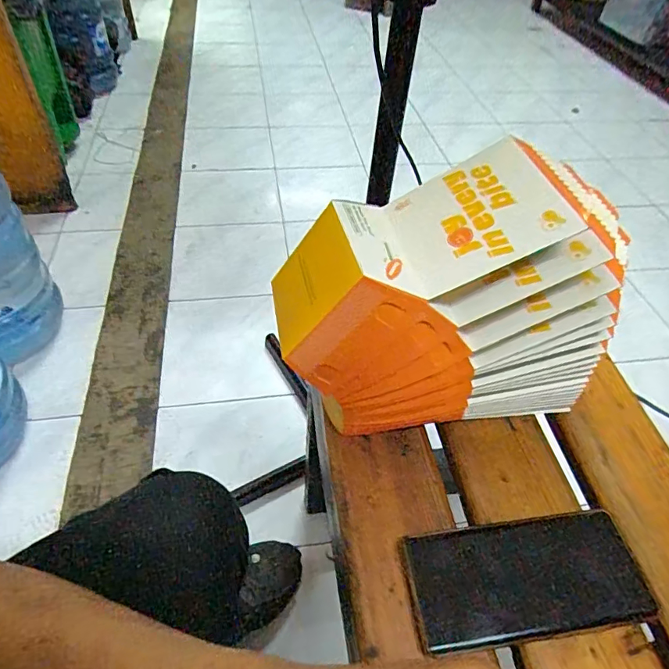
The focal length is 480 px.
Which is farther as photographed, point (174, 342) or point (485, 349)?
point (174, 342)

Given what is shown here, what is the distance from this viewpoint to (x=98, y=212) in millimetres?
1326

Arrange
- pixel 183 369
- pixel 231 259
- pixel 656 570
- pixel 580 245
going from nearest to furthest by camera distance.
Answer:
pixel 580 245, pixel 656 570, pixel 183 369, pixel 231 259

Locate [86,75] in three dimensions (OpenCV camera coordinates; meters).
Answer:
(-1.041, -1.087, 2.011)

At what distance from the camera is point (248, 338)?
1136 millimetres

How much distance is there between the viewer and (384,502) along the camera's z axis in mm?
376

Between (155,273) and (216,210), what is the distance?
32.4 cm

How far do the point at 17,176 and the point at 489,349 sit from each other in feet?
4.564

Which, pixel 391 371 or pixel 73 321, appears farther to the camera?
pixel 73 321

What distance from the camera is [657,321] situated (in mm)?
1218

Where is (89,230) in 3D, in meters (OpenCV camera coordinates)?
(-0.673, -0.286, 1.316)

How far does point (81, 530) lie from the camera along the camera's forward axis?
339mm

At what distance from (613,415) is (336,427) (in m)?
0.263

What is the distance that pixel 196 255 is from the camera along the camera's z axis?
4.384ft

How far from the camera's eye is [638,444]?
0.431 meters

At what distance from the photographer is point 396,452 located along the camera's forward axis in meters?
0.407

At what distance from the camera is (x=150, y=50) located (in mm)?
1849

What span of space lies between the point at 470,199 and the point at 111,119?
185.2 cm

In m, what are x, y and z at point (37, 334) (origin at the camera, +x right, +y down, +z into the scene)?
(-0.622, 0.001, 1.004)

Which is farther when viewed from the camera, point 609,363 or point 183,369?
point 183,369

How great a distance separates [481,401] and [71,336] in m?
0.969

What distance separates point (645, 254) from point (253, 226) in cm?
117.8

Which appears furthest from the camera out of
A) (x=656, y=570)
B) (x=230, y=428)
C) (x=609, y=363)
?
(x=230, y=428)
